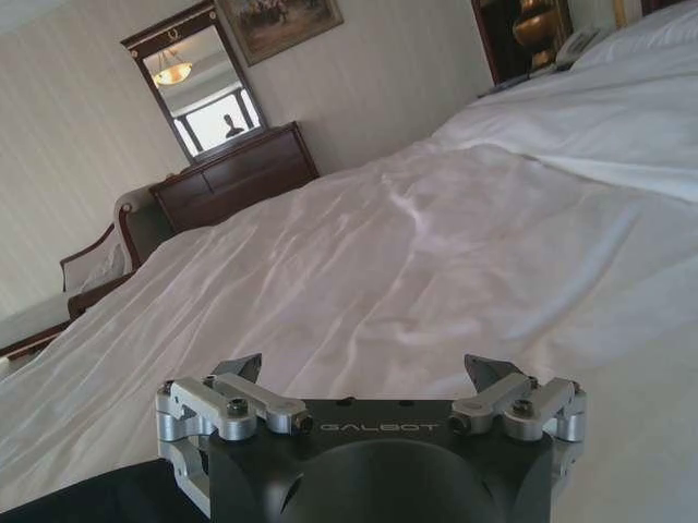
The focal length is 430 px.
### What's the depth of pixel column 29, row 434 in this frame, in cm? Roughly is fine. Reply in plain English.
Pixel column 29, row 434 is at a depth of 57 cm.

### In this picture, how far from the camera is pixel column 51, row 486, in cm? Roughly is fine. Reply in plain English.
Along the camera's viewing axis, pixel column 51, row 486 is 42 cm out.

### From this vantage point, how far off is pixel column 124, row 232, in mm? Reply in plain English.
Measured from the camera, pixel column 124, row 232 is 2874 mm away.

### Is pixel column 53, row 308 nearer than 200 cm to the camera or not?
no

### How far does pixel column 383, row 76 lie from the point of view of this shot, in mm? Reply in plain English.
Relative to the camera, pixel column 383, row 76 sits at a depth of 3340 mm.

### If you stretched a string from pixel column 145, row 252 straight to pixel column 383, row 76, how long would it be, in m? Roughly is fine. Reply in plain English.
A string stretched from pixel column 145, row 252 to pixel column 383, row 76 would measure 2.23 m.

